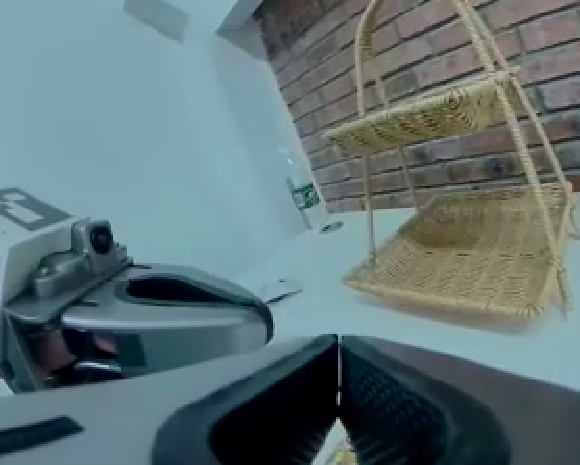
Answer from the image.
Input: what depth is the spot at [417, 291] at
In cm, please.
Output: 30.7 cm.
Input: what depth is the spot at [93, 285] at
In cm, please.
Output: 16.2 cm.
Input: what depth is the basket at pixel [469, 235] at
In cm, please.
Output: 35.4 cm.
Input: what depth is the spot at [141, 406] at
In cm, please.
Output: 6.4 cm.
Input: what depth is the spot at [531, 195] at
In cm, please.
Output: 31.1 cm.
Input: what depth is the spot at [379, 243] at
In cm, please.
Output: 51.8 cm.
